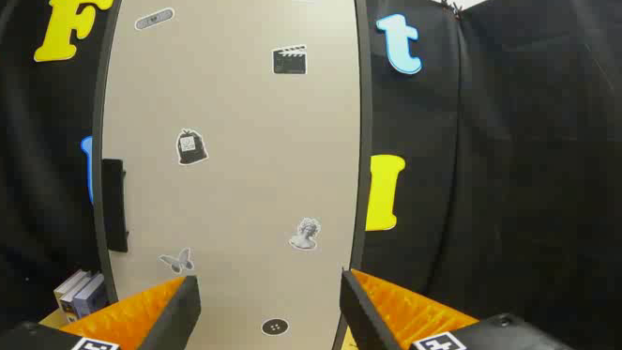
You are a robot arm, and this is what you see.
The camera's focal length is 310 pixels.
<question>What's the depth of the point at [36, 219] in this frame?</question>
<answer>Approximately 64.7 centimetres</answer>
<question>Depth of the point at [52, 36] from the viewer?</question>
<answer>Approximately 60.2 centimetres</answer>
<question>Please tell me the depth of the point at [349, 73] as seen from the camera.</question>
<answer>Approximately 37.9 centimetres</answer>
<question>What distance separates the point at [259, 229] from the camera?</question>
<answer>Approximately 38.8 centimetres</answer>
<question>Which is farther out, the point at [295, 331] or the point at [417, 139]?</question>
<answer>The point at [417, 139]</answer>
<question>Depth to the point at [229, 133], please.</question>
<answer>Approximately 36.8 centimetres</answer>
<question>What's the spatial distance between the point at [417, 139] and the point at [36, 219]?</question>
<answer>Approximately 134.5 centimetres</answer>
